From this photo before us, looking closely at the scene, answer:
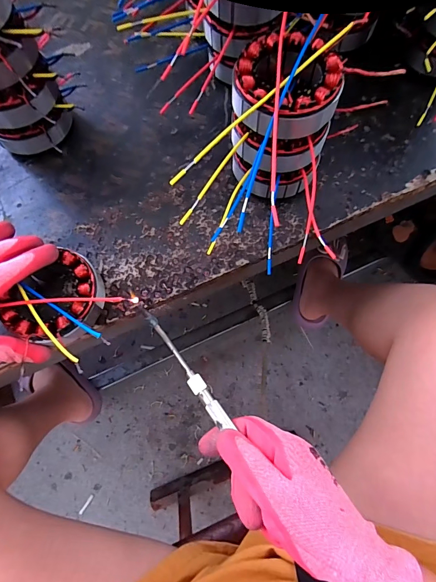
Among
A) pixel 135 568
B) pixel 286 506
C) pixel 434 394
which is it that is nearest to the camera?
pixel 286 506

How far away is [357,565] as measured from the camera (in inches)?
7.73

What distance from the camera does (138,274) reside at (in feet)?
1.11

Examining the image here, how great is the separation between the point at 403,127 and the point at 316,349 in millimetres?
583

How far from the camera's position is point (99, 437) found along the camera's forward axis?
0.82 metres

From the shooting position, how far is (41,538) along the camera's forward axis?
0.31 m

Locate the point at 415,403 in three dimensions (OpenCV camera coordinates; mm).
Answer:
(181, 103, 309)

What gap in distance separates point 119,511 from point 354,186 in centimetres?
82.1

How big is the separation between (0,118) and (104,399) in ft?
2.22

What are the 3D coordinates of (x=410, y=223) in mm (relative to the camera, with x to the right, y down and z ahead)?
(399, -140, 699)

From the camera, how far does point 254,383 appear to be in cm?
84.1

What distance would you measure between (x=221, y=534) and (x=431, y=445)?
0.27m

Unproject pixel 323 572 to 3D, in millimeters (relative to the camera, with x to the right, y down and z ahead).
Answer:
(61, 164, 197)

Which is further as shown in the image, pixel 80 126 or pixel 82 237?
pixel 80 126

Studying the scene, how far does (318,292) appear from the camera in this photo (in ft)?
2.10

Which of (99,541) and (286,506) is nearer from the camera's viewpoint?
(286,506)

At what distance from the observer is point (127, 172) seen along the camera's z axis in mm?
373

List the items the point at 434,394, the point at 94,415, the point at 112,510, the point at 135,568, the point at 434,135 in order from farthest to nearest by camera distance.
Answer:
the point at 112,510, the point at 94,415, the point at 434,135, the point at 135,568, the point at 434,394

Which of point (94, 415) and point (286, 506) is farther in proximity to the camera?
point (94, 415)

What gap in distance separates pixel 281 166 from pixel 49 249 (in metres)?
0.22

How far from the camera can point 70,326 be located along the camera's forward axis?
0.29m

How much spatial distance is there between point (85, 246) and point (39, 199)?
0.08 m

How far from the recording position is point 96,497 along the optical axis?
2.540 ft
